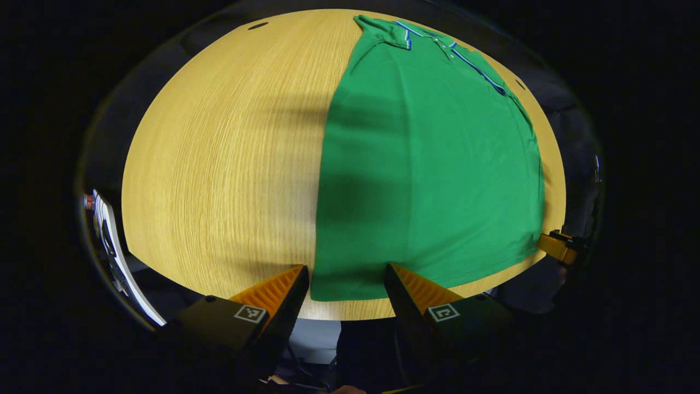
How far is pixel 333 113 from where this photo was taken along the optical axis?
134 mm

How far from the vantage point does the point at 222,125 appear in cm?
12.4

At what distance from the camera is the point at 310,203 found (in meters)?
0.13

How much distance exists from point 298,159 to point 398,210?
0.305 ft

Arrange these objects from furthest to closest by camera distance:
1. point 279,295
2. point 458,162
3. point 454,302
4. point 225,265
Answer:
1. point 458,162
2. point 225,265
3. point 279,295
4. point 454,302

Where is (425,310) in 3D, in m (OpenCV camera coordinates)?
(0.042, 0.068, 0.072)

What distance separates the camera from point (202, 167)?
12.1 cm

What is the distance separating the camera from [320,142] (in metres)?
0.13

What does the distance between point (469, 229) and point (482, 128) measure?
0.464 ft

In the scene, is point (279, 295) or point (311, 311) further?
point (311, 311)

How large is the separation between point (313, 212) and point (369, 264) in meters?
0.07

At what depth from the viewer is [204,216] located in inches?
4.71

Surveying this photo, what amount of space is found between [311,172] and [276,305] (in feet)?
0.36

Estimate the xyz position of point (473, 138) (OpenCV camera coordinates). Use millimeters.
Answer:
(140, -80, 148)

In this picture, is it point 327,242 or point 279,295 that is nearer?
point 279,295

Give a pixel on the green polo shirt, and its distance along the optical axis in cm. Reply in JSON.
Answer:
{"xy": [426, 164], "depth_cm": 14.1}

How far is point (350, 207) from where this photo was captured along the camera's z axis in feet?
0.44

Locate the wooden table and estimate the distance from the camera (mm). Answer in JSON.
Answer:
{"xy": [219, 164], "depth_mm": 123}

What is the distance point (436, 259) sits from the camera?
0.14 m
